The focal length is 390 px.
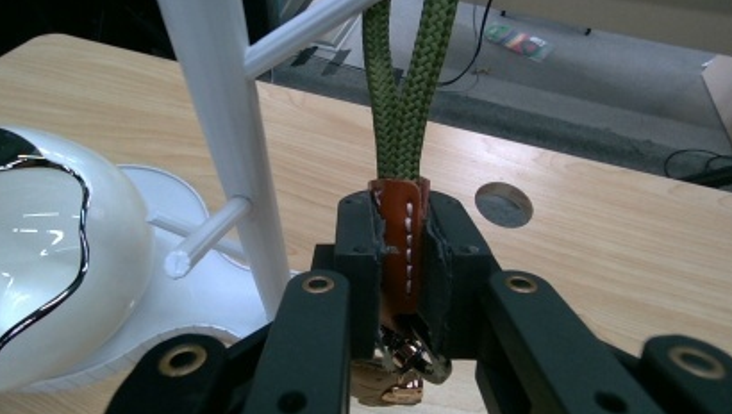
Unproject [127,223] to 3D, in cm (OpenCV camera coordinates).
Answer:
(-12.5, 0.9, 20.2)

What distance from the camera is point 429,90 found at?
89 mm

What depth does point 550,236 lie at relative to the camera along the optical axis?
0.315 metres

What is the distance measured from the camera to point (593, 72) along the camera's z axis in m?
1.656

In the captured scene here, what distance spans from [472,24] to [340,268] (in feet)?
6.604

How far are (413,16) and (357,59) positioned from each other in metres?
0.475

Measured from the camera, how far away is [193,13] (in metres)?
0.095

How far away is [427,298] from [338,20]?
75 millimetres

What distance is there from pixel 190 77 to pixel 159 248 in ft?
0.653

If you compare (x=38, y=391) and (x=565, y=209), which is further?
(x=565, y=209)

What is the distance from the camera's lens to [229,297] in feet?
0.833

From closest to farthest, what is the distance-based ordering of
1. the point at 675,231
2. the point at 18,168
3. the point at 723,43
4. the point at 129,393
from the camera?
the point at 129,393 → the point at 18,168 → the point at 675,231 → the point at 723,43

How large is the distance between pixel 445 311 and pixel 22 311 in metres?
0.282

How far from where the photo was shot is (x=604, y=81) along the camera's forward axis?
63.68 inches

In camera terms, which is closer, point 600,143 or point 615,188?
point 615,188

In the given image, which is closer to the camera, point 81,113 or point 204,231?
point 204,231

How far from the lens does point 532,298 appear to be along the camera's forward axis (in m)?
0.068

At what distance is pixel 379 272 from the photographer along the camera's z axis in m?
0.080

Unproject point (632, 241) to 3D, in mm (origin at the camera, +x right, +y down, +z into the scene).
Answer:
(218, 28, 316)

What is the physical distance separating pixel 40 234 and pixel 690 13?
1580mm

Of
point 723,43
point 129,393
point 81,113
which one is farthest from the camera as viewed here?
point 723,43

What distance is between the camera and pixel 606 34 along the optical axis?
6.132 feet

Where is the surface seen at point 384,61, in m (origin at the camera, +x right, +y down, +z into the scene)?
(0.005, -0.035, 0.094)
